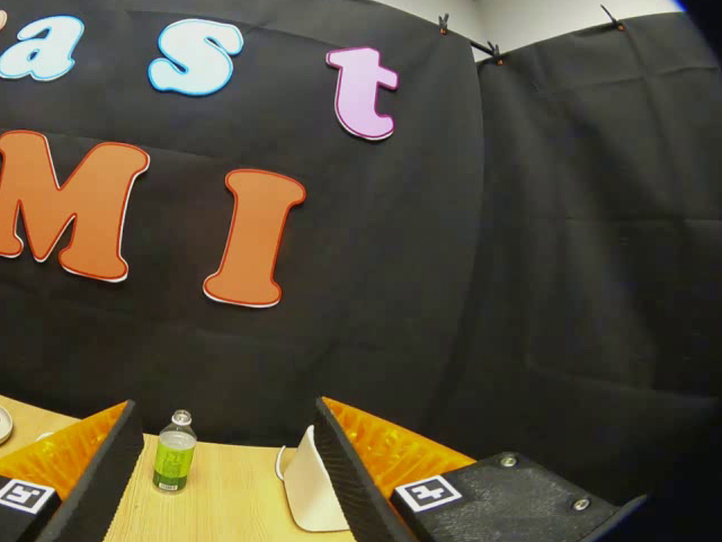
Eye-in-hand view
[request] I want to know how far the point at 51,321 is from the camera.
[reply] Around 51.7 cm
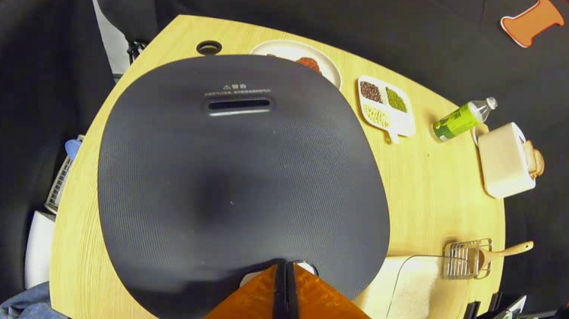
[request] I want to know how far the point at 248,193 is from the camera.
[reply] Around 15.6 cm
